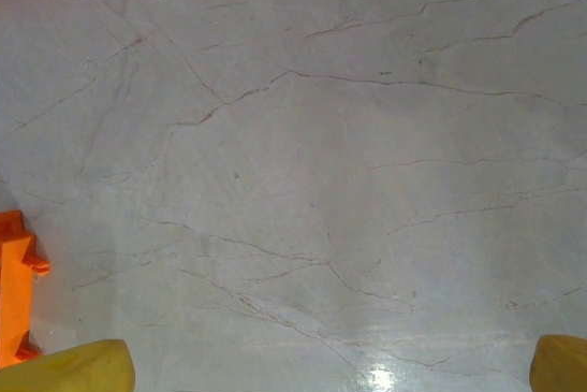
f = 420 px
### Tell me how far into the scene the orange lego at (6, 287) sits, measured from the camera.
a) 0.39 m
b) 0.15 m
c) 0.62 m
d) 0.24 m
d

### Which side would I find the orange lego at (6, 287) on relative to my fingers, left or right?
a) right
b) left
b

